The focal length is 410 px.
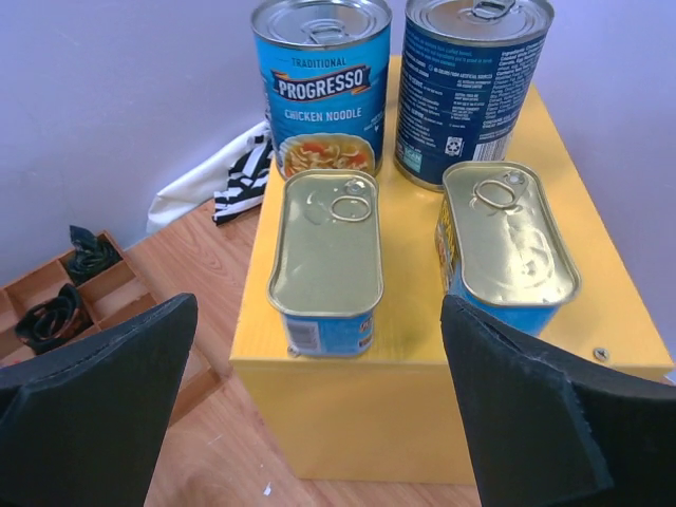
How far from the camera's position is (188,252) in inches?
28.57

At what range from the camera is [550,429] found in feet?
0.242

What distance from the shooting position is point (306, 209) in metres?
0.227

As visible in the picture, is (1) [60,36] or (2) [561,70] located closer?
(2) [561,70]

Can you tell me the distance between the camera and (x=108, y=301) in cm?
65.9

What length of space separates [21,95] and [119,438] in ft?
2.077

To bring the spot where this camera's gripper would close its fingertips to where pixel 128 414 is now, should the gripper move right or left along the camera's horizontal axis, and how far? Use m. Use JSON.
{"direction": "left", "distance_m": 0.046}

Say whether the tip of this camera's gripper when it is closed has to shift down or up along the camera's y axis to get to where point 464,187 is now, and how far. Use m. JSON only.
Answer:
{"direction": "up", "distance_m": 0.056}

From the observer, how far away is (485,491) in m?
0.107

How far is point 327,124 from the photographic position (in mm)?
259

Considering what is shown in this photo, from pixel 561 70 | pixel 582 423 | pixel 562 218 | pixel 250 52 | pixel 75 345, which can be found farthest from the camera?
pixel 250 52

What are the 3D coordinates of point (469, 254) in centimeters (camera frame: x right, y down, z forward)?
(6.8, 0.2, 20.7)

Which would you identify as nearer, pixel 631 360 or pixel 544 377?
pixel 544 377

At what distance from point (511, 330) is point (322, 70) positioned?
18.3 centimetres

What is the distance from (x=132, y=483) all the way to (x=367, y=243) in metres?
0.141

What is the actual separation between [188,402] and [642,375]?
0.511 meters

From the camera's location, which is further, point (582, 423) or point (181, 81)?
point (181, 81)

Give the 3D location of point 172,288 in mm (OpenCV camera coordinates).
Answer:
(-269, 63, 678)

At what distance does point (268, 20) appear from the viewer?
23.9 cm

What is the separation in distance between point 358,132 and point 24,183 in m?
0.587

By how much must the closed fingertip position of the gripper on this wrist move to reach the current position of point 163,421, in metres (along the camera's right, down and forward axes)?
(-0.046, 0.032, -0.026)

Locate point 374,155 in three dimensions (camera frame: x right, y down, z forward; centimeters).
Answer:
(2.8, -6.8, 29.7)

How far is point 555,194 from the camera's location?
0.971 feet

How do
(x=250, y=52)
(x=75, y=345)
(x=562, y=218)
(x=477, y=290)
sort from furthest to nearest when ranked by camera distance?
(x=250, y=52), (x=562, y=218), (x=477, y=290), (x=75, y=345)

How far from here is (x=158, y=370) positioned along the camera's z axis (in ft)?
0.394

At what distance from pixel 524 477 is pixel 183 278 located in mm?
674

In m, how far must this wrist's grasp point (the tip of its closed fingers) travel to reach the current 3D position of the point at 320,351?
0.075
